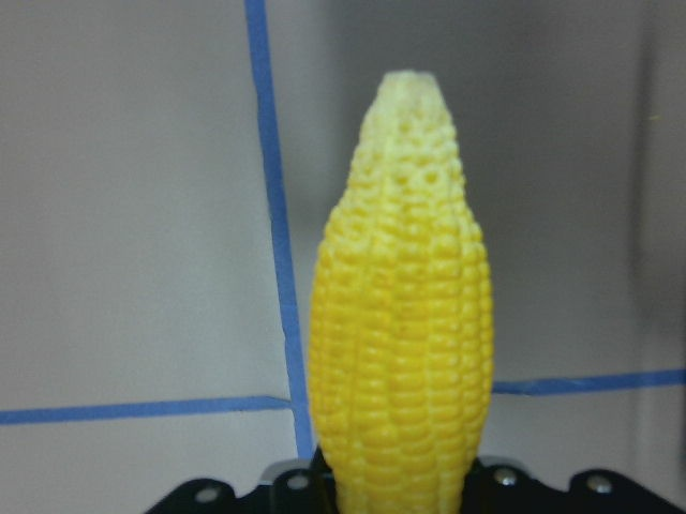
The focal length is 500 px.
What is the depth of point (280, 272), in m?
0.260
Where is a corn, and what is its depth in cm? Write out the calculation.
Location: (401, 363)
Edge pixels: (313, 292), (490, 292)
Size in pixels = 490 - 313 = 177 px
True size ≈ 4.3 cm
Distance from the camera = focal length * true size / size in pixels = 500 * 4.3 / 177 = 12.1 cm
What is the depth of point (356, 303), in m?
0.114
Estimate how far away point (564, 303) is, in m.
0.261
